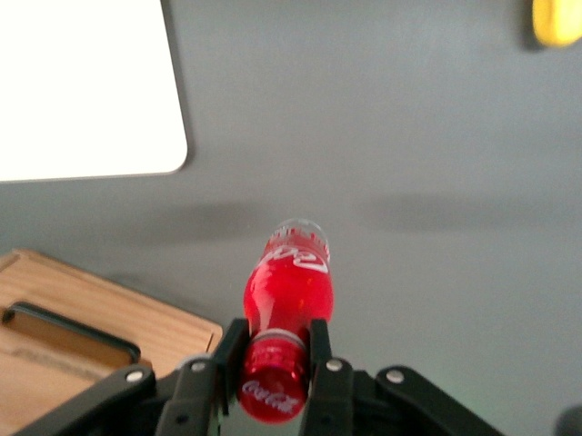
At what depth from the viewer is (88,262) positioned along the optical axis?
0.540 metres

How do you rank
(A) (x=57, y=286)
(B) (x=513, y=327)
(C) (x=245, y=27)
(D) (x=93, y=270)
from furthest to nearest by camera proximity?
(B) (x=513, y=327)
(D) (x=93, y=270)
(A) (x=57, y=286)
(C) (x=245, y=27)

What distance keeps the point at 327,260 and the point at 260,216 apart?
0.904ft

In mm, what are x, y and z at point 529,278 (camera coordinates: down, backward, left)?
(95, -548, -370)

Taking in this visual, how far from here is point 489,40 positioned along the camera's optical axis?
40.7 cm

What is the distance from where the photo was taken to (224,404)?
116 mm

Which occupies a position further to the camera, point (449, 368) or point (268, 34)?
point (449, 368)

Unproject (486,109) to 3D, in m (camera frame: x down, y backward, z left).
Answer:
(-0.138, -0.440, -0.241)

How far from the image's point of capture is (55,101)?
0.434 meters

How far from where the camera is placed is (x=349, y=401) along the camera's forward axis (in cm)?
8.5

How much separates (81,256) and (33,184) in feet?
0.403

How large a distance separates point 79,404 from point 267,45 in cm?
40.8

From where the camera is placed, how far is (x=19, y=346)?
0.406 metres

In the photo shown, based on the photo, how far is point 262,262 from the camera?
201 millimetres

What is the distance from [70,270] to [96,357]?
0.168m

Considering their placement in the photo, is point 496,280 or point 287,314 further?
point 496,280

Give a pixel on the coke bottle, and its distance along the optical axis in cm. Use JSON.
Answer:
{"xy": [288, 292], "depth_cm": 17.1}

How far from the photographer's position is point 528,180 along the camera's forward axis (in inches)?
18.86
